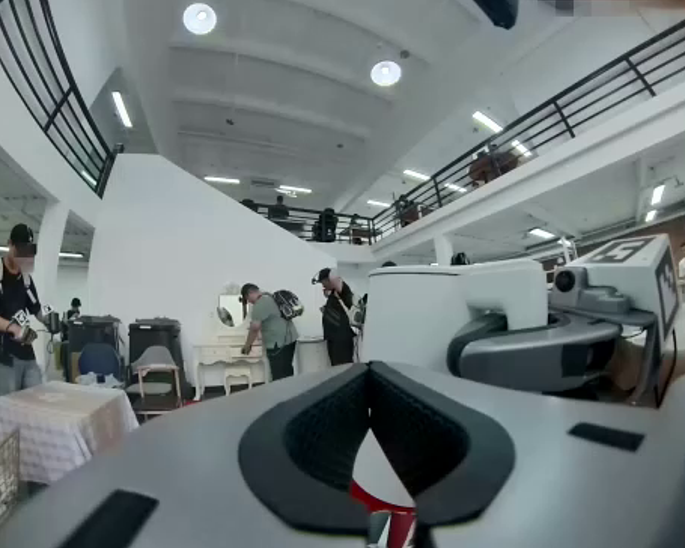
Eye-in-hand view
Is the camera closer to the kettle @ (468, 315) than to the point at (365, 210)? Reply YES or NO.
Answer: YES.
Camera distance of the point at (431, 148)? I need it in feet.
Answer: 15.2
What depth would a depth sensor at the camera report for the point at (344, 119)? I need it in feet.
Answer: 13.6
Need to know if the point at (488, 347) is further from the camera than the point at (229, 334). Reply YES or NO.
Answer: NO.
How far is the point at (511, 214) located from the point at (344, 119)? I need it in feet.
Answer: 12.3
Can you tell if the point at (169, 166) is more than 4 feet away from the camera? Reply YES or NO.
Answer: YES.
how far the kettle @ (468, 315) from the point at (365, 210)
I need it in feet.
Answer: 22.7
